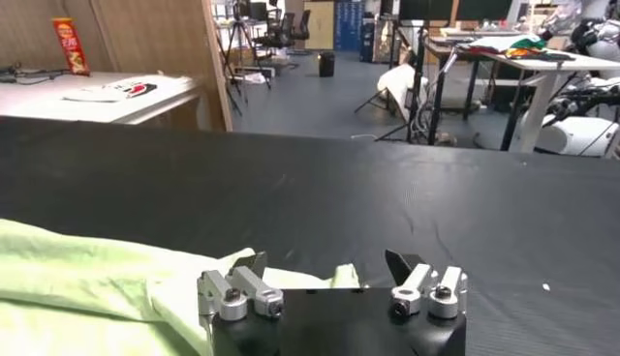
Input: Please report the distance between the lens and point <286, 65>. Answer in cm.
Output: The z-distance from the camera to point <286, 65> is 577.2 centimetres.
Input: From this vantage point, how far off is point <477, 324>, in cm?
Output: Point <477, 324> has a depth from the camera of 26.1 centimetres.
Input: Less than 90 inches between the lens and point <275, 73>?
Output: No.
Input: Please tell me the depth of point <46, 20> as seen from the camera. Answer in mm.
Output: Looking through the camera, point <46, 20> is about 1621 millimetres away.
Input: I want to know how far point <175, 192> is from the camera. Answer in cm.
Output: The distance between the lens and point <175, 192> is 45.6 centimetres.
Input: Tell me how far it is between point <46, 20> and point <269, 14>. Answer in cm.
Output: The vector from point <46, 20> to point <269, 14> has a length of 527.0 centimetres.
